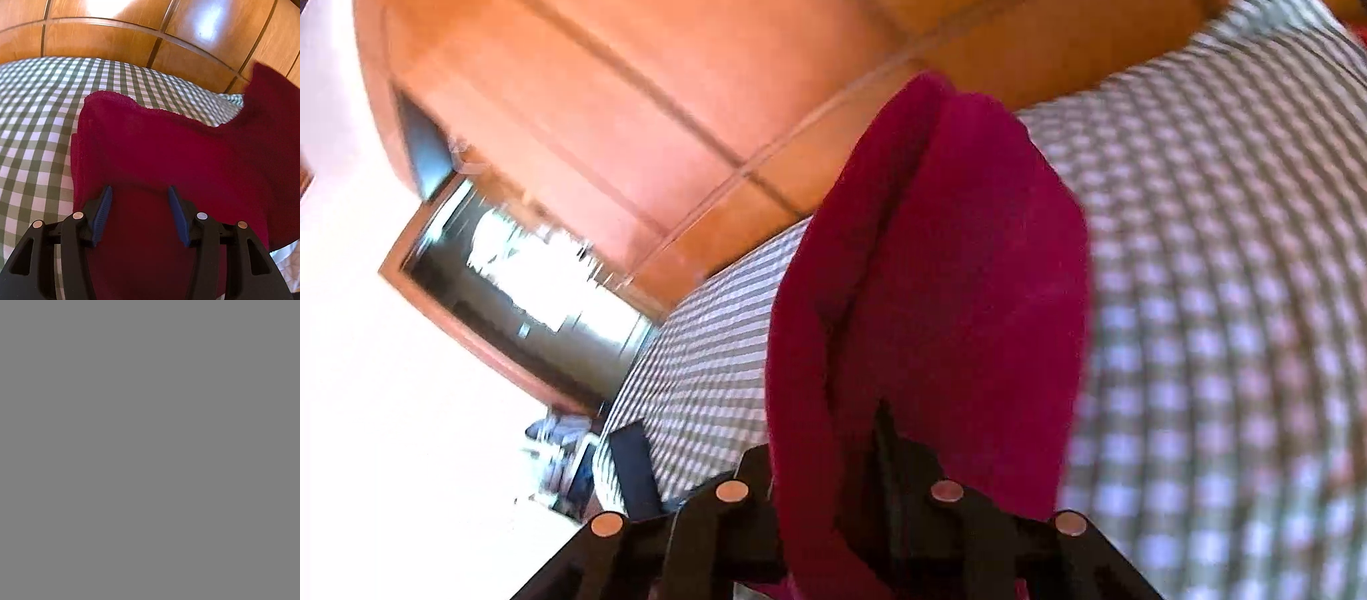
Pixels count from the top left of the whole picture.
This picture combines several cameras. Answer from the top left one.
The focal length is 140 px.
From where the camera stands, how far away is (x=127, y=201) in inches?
4.75

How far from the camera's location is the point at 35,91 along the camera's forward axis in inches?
6.89

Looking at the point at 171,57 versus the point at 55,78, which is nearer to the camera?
the point at 55,78

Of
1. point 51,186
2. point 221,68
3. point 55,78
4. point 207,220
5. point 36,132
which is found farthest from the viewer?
point 221,68

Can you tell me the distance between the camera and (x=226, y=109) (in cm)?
43.5

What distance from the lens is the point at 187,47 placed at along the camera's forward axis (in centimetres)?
37.7

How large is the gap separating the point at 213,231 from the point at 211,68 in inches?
22.22

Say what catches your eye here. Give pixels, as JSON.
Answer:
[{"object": "dark red towel-like cloth", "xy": [164, 150]}, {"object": "green-and-white checked bed", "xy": [14, 138]}]

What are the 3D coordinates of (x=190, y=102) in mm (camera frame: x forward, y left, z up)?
(339, -103, 122)

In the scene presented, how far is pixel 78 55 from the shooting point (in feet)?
1.064

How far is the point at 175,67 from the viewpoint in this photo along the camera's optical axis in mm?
429

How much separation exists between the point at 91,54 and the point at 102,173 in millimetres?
399

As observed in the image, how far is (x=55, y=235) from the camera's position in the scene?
5.5 centimetres

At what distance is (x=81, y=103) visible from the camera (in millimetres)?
193

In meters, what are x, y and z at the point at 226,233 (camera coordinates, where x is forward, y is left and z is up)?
(0.064, -0.046, -0.048)

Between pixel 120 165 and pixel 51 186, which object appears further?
pixel 120 165

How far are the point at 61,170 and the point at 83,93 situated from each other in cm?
15.0

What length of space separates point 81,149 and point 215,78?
1.872ft
